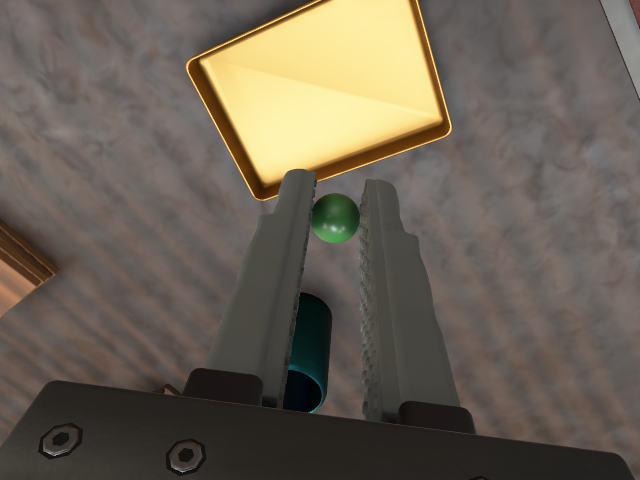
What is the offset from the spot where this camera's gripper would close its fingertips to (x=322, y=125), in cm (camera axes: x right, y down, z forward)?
(-0.4, -10.5, 31.4)

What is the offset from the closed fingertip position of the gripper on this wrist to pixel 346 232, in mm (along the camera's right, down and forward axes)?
(3, 14, -11)

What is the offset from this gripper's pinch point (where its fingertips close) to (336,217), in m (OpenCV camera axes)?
(-0.001, 0.009, -0.014)

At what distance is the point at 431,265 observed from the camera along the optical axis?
56.8 centimetres

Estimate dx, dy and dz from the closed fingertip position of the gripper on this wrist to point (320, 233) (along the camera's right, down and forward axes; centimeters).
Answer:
(-0.6, 1.4, -0.9)

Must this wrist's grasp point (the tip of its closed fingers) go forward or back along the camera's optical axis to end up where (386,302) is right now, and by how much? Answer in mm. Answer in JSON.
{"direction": "back", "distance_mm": 65}

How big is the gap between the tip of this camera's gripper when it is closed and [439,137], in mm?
313

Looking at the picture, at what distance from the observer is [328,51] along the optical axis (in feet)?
1.453

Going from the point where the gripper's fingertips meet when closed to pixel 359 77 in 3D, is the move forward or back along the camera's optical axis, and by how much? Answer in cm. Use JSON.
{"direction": "forward", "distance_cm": 28.6}

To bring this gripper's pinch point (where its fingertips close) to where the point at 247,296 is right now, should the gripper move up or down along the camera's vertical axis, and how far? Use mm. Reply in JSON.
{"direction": "down", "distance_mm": 29}

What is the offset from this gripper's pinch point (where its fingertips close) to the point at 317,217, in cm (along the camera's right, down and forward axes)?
(-0.7, 0.9, -1.1)

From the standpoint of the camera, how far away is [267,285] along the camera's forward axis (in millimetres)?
102

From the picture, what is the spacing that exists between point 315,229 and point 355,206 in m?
0.016

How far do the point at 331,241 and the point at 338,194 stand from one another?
17mm

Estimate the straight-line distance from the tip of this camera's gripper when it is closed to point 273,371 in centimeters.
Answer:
9.6

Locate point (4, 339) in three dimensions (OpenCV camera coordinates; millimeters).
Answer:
(-484, 153, 695)

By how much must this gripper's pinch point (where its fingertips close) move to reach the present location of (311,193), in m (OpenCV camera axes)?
(-0.009, 0.001, -0.021)

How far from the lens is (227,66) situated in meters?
0.457

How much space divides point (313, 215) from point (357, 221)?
0.016 metres

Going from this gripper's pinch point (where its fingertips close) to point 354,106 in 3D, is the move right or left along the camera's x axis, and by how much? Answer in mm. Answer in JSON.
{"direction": "right", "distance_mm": 29}
